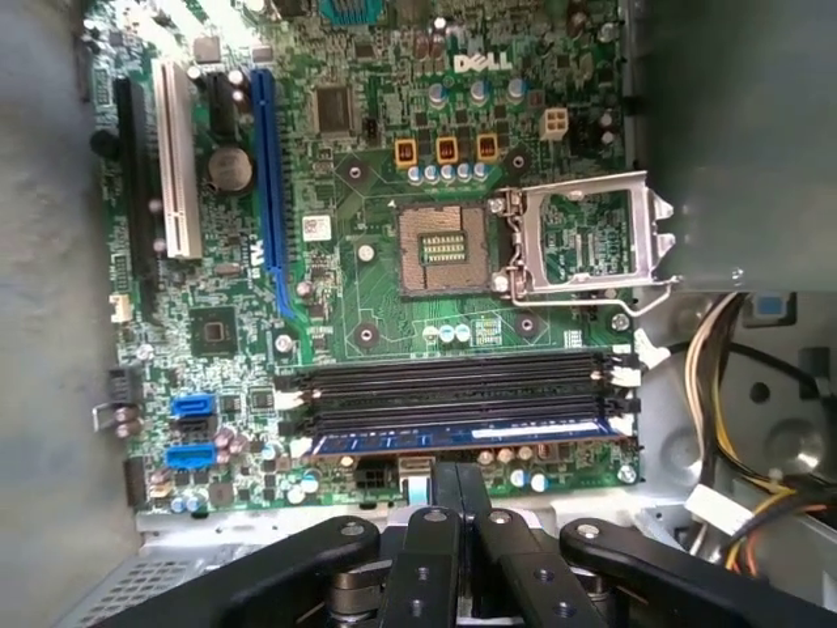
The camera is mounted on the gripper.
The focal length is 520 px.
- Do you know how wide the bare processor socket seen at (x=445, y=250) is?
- Around 3.9 cm, I'd say.
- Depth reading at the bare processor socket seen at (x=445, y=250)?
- The bare processor socket seen at (x=445, y=250) sits about 23.9 cm away.
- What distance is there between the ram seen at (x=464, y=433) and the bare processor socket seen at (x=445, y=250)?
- Roughly 8.3 cm.
